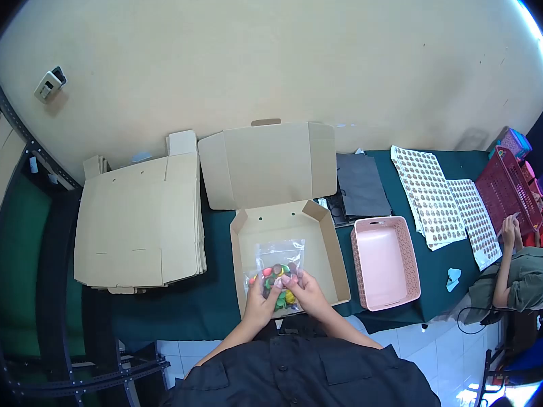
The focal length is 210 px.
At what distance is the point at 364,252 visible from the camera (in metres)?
0.67

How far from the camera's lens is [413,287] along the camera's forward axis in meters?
0.58

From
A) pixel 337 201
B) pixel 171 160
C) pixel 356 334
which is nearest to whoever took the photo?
pixel 356 334

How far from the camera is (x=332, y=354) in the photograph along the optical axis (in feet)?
0.80

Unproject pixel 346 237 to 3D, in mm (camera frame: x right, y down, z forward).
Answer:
(276, 124, 730)

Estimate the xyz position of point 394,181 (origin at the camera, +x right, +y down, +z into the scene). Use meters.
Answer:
(0.554, -0.103, 0.815)

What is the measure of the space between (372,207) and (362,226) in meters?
0.11

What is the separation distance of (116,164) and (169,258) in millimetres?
527

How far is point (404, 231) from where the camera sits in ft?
2.20

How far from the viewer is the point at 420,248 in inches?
25.53

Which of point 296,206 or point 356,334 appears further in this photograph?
point 296,206

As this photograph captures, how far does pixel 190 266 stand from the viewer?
45.6cm

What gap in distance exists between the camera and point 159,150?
2.252 feet

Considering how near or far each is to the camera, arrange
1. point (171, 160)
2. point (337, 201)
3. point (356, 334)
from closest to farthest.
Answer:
point (356, 334) < point (171, 160) < point (337, 201)

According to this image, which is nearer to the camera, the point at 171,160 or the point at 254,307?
the point at 254,307

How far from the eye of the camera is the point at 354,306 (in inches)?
23.69

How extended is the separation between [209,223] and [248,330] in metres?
0.45

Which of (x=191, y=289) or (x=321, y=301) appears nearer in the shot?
(x=321, y=301)

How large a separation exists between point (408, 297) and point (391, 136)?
2.328 feet

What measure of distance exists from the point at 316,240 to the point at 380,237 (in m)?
0.26

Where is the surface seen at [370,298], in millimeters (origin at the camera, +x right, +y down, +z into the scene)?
(352, 339, 626)

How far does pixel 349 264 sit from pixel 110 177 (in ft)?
2.97

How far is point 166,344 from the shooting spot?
3.438 ft
